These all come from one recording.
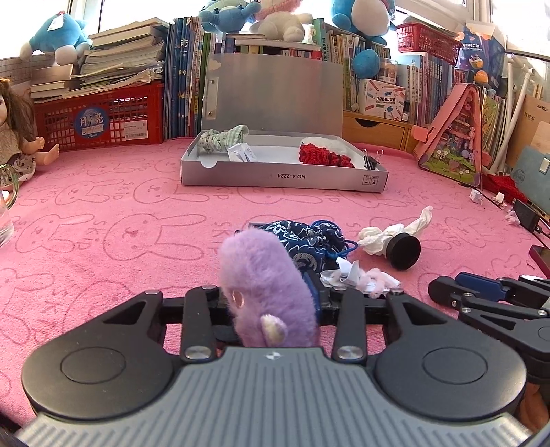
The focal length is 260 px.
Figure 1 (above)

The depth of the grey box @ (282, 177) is 0.34 m.
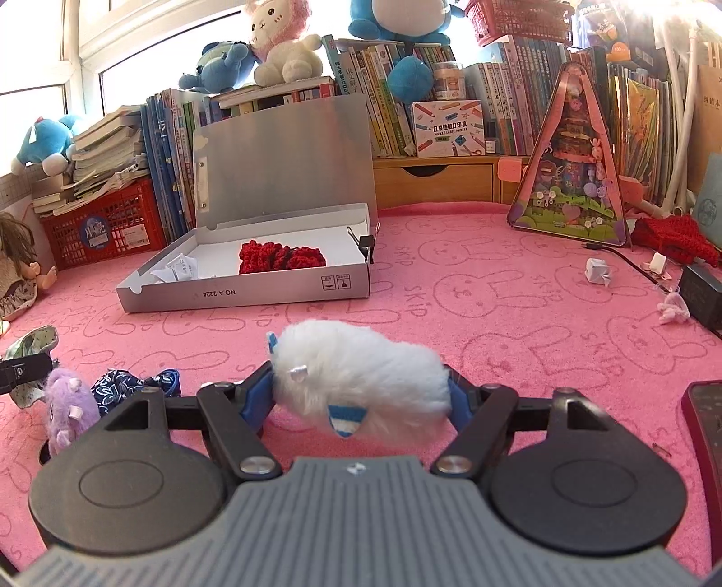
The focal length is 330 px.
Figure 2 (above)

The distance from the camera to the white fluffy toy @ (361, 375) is 0.11 m.
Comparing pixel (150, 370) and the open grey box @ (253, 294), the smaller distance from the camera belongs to pixel (150, 370).
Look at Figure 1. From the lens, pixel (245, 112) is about 0.53 m away.
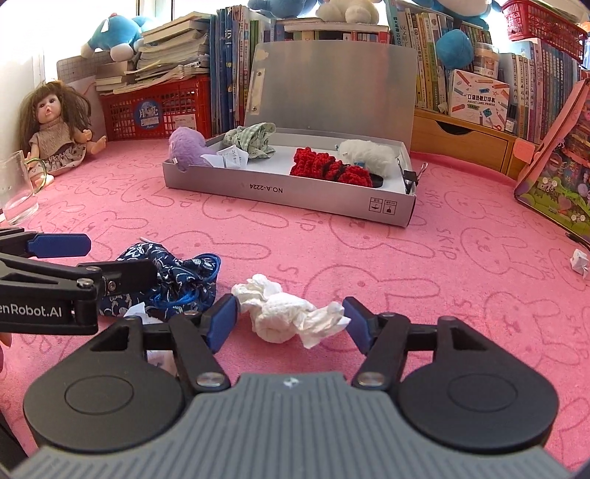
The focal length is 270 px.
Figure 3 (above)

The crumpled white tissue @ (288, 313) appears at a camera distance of 0.13 m.
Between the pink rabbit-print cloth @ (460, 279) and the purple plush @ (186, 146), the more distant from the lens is the purple plush.
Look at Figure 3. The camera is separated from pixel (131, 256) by 0.17 m.
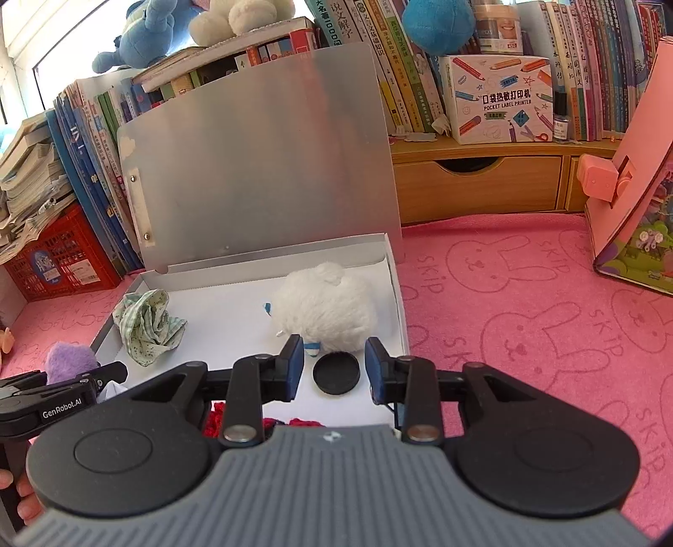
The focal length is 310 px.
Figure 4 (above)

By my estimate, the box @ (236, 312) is 0.29 m from the camera.
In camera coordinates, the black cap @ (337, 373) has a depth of 0.21 m.
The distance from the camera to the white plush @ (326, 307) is 0.22 m.
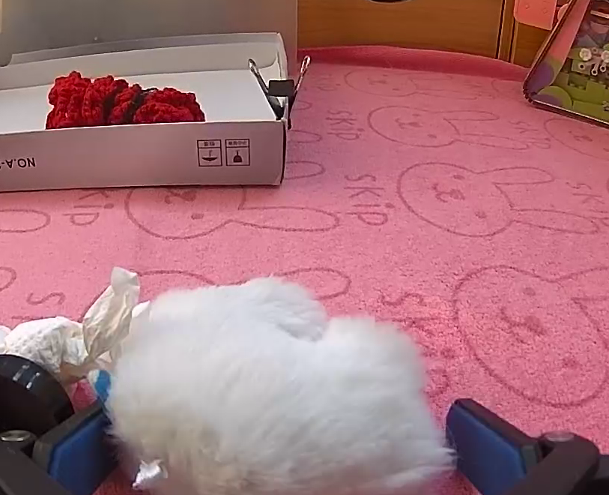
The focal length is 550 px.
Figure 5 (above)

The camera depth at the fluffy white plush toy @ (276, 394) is 0.11 m.
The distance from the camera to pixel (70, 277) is 0.22 m.
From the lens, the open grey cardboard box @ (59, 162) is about 0.27 m away.
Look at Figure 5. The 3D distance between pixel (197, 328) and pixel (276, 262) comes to 0.11 m.
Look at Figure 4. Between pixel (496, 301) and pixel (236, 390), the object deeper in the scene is pixel (496, 301).
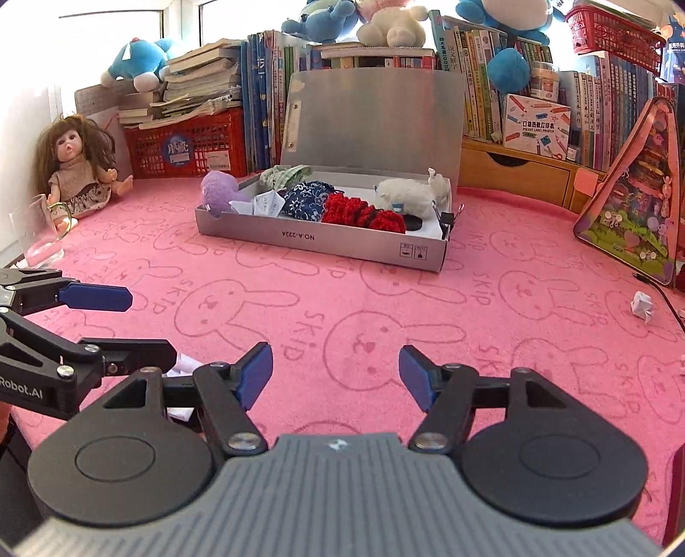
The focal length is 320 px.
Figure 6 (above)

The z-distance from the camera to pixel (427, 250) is 0.29 m.
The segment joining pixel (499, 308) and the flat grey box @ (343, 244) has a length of 0.16 m.
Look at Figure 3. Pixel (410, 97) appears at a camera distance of 0.40 m.
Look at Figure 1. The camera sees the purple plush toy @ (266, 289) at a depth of 0.09 m.
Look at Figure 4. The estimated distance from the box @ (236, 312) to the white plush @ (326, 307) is 0.11 m.
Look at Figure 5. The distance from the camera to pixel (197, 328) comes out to 0.12 m.
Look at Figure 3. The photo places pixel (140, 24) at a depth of 0.50 m.
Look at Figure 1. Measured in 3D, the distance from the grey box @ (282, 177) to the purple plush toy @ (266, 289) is 0.26 m.
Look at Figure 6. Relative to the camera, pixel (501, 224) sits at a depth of 0.41 m.
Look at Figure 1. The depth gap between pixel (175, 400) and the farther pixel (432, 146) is 0.47 m.
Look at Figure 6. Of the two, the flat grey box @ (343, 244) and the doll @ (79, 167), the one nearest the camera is the flat grey box.
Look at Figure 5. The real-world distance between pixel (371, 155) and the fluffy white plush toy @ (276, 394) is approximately 0.24 m.
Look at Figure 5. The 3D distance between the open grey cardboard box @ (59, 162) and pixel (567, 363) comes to 0.26 m.
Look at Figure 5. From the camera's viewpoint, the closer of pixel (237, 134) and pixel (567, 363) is pixel (567, 363).
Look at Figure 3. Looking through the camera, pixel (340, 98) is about 0.45 m away.
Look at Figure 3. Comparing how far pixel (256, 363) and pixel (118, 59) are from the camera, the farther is pixel (118, 59).
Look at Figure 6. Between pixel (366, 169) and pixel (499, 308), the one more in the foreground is pixel (499, 308).
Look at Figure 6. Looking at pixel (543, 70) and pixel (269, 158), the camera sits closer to pixel (543, 70).
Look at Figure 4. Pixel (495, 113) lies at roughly 0.26 m from the camera.
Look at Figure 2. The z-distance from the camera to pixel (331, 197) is 0.52 m.
